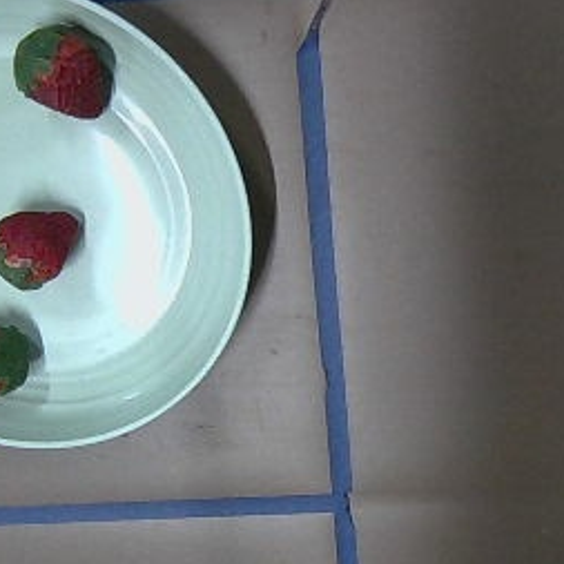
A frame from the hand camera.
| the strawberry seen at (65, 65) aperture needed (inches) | 1.5 |
